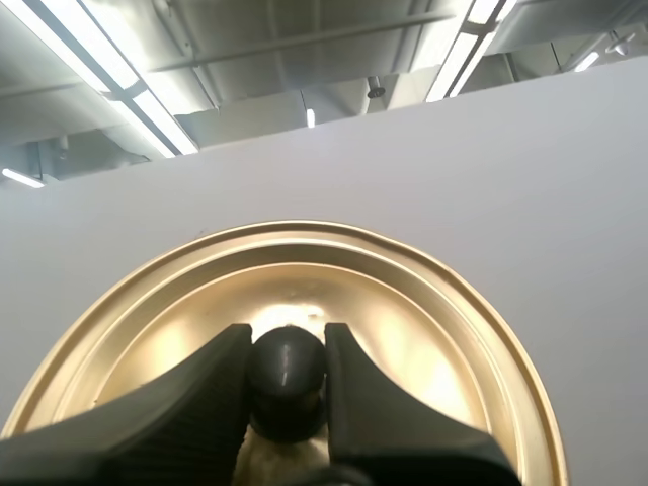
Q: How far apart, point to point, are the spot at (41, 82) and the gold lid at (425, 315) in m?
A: about 2.61 m
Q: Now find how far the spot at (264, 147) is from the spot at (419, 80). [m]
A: about 2.76 m
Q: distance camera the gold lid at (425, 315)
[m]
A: about 0.16 m
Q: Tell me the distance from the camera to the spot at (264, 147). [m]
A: about 0.43 m
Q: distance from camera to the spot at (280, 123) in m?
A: about 3.12 m
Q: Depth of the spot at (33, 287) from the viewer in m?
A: about 0.35 m
